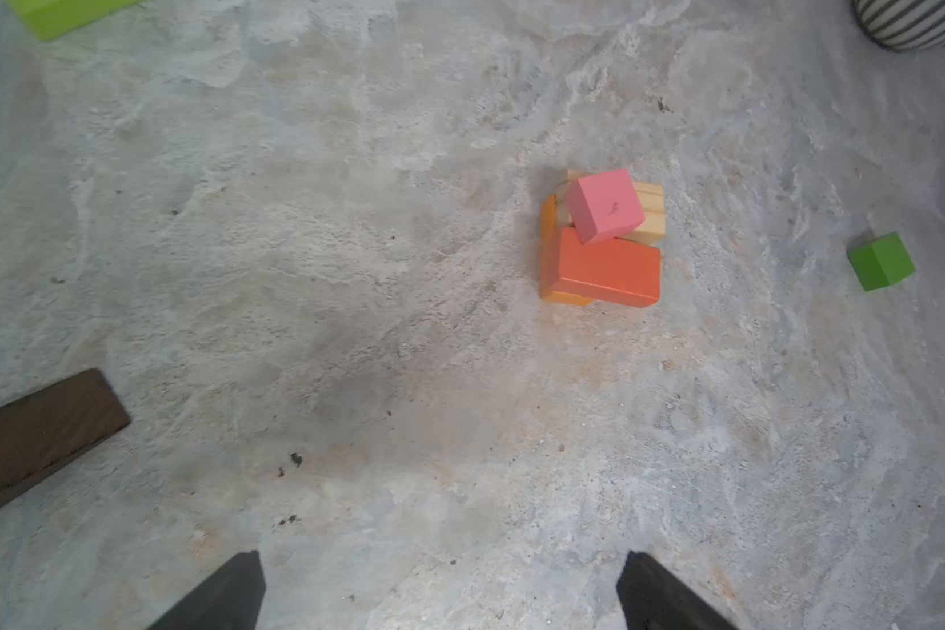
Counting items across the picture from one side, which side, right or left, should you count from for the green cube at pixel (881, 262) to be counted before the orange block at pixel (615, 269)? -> right
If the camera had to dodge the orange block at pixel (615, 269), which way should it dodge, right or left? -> left
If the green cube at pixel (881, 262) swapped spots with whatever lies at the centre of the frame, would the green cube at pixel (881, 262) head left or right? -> left
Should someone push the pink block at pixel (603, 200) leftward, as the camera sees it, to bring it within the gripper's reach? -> yes
